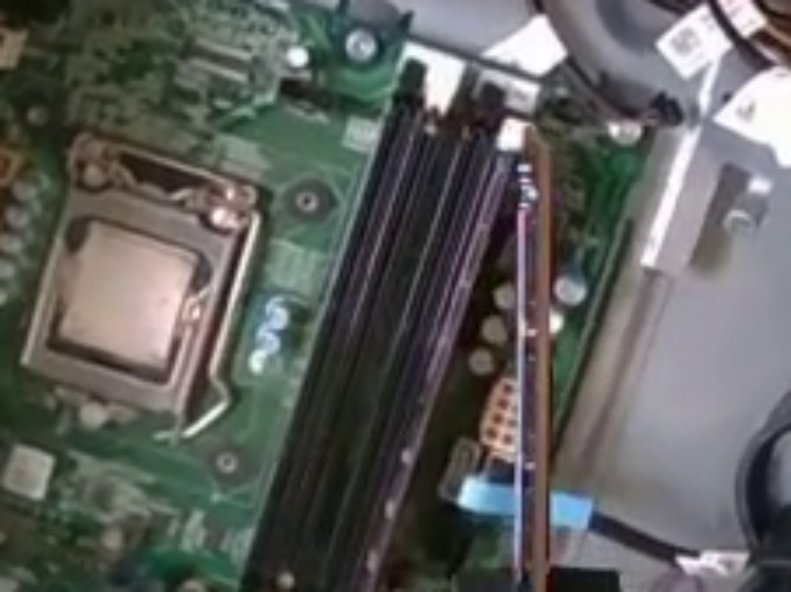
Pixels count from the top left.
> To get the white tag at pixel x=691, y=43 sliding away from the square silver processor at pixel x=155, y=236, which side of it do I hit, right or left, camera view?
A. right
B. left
B
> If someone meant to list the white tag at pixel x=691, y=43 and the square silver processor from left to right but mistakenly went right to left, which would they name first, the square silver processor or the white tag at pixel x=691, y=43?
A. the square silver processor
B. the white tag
B
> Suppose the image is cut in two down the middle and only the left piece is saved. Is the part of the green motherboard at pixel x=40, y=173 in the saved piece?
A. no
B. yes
B
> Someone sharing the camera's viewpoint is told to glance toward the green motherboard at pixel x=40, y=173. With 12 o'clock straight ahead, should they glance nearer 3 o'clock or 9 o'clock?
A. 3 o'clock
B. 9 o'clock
B
